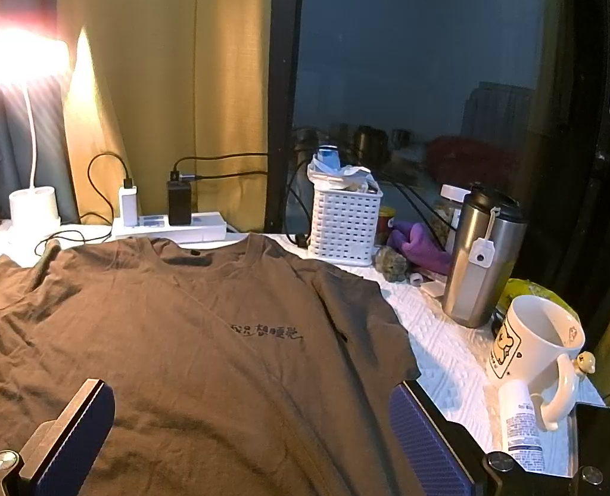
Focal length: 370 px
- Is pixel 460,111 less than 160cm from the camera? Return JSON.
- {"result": true}
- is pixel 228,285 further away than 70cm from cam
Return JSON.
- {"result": false}
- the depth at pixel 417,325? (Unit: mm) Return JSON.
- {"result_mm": 432}
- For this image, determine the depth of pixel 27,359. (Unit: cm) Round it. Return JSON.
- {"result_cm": 28}
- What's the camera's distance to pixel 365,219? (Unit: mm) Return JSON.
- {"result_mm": 531}
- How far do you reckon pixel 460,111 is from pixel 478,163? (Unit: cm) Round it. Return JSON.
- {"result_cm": 13}
